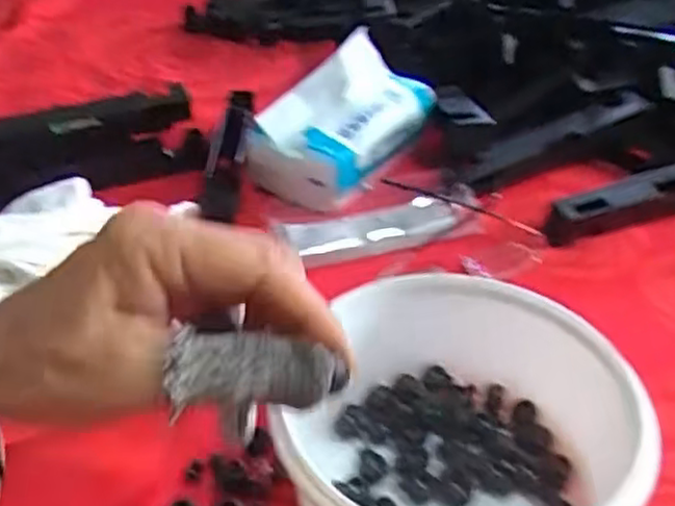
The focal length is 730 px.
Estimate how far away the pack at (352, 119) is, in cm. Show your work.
Edge pixels: (261, 188), (389, 66)
Real span ~ 14.9 cm
Apparent span = sqrt((389 - 261)**2 + (188 - 66)**2) = 177 px
Distance = focal length * real span / apparent span = 730 * 14.9 / 177 = 61.5 cm
